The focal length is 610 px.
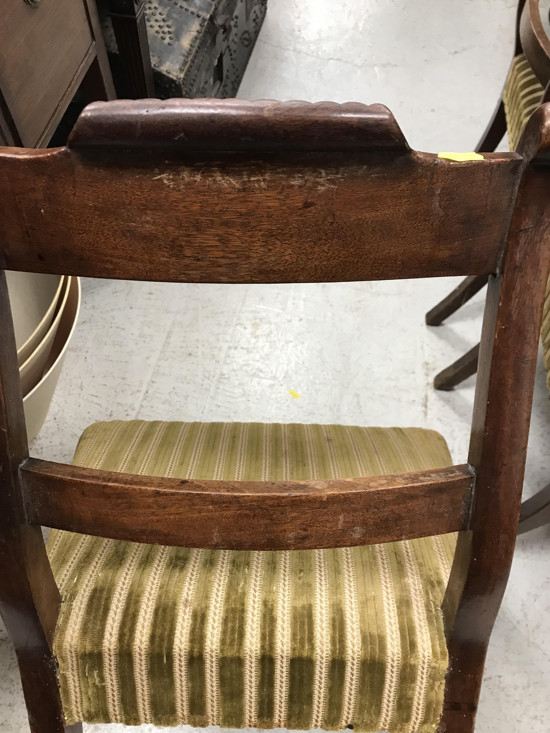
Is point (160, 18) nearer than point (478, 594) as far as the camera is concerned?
No

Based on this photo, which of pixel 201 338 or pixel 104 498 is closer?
pixel 104 498

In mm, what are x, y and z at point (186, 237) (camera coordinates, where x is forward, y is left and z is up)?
(381, 55, 81)

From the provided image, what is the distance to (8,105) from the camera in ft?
3.03

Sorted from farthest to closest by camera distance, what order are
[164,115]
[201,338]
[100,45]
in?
[201,338], [100,45], [164,115]

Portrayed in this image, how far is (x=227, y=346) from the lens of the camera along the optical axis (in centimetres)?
148

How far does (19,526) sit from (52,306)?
563 millimetres

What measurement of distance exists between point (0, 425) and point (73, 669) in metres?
0.25

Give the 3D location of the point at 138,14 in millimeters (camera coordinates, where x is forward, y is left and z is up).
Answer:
(1366, 306, 789)

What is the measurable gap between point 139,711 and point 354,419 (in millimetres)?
847

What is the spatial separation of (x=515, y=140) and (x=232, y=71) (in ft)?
3.95

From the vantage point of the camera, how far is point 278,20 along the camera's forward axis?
2.56 meters

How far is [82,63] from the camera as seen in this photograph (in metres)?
1.20

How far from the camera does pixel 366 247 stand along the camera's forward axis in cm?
39

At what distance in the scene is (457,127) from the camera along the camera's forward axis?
2.02 m

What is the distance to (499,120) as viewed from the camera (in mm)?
1454

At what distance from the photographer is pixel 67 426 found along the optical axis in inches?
51.9

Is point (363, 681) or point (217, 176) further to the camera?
point (363, 681)

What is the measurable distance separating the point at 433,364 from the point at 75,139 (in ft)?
3.96

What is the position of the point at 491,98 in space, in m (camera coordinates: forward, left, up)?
(2.16, -0.76, 0.95)

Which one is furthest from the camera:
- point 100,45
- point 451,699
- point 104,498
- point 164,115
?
point 100,45

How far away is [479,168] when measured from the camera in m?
0.37

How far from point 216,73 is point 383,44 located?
2.91 ft
